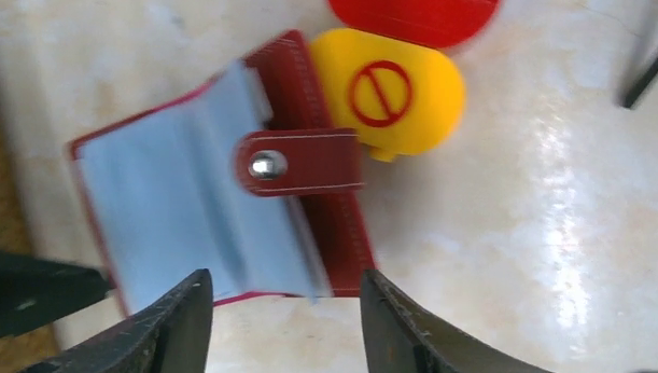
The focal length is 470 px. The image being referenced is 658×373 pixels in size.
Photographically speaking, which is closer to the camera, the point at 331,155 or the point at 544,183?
the point at 331,155

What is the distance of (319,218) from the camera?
0.562 feet

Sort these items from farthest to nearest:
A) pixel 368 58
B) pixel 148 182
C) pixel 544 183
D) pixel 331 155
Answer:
pixel 148 182, pixel 544 183, pixel 368 58, pixel 331 155

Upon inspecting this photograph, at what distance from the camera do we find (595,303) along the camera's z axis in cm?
19.7

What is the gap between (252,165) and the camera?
14.5cm

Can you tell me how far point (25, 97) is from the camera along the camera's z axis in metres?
0.25

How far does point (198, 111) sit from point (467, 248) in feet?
0.44

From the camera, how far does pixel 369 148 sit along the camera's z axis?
0.603 feet

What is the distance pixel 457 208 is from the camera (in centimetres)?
20.4

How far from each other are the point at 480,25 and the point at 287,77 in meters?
0.07

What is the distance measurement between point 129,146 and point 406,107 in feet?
0.45

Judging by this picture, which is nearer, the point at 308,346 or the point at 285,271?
the point at 285,271

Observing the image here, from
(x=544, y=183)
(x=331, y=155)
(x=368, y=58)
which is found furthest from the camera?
(x=544, y=183)

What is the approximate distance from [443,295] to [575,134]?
0.282 feet

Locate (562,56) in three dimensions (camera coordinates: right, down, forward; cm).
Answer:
(9.0, -5.0, 18.8)

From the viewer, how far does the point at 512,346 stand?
0.679ft

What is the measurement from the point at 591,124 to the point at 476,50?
0.175 feet

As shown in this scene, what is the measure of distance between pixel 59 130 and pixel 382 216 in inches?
7.08

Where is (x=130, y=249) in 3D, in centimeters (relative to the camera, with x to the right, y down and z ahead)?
(-10.2, 3.2, 23.2)

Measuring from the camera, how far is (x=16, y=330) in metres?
0.18

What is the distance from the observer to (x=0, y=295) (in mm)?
165

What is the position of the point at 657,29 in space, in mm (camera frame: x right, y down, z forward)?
(120, -57, 180)
